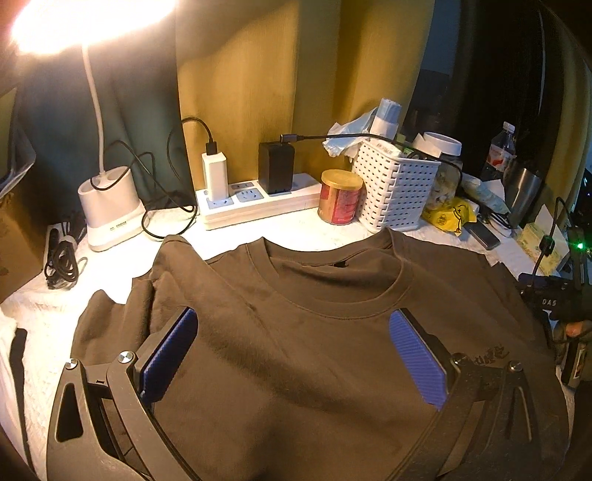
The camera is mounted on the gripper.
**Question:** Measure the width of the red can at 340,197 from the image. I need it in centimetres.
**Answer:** 5.3 centimetres.

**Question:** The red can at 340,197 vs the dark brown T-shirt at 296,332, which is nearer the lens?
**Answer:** The dark brown T-shirt.

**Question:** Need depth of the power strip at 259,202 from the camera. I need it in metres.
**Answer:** 0.295 metres.

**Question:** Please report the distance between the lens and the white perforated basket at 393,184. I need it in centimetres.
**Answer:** 25.3 centimetres.

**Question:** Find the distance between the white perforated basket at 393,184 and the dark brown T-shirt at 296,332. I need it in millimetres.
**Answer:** 204 millimetres.

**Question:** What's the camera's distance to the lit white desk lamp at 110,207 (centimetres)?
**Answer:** 24.0 centimetres.

